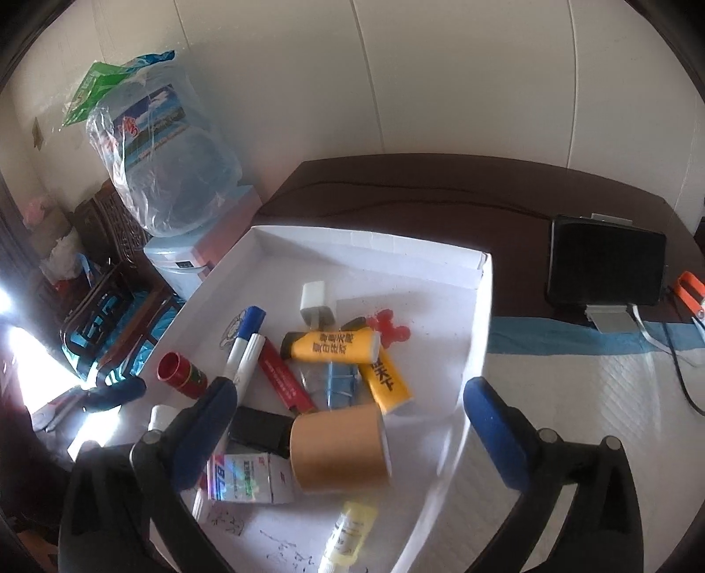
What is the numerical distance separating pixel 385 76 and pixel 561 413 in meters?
0.53

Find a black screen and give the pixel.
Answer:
(606, 264)

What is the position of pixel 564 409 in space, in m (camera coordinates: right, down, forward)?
(0.152, 0.079, 0.137)

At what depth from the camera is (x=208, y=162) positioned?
17.78 inches

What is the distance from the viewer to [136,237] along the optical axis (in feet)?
2.61

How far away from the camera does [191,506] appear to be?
13.7cm

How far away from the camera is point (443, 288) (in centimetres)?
22.8

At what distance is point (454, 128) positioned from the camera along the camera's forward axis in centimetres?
40.4

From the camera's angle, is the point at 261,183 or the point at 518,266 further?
the point at 261,183

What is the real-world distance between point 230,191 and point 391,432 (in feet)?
1.72

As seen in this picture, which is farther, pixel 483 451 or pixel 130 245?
pixel 130 245

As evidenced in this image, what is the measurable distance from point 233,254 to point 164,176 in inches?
12.60

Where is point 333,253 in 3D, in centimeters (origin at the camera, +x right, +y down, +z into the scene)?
(-1.8, -4.4, 26.8)

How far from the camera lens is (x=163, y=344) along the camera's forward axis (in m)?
0.21

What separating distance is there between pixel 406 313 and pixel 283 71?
517 millimetres

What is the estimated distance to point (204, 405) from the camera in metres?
0.08

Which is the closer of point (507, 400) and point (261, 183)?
point (507, 400)

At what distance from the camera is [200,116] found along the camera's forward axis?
0.40 meters
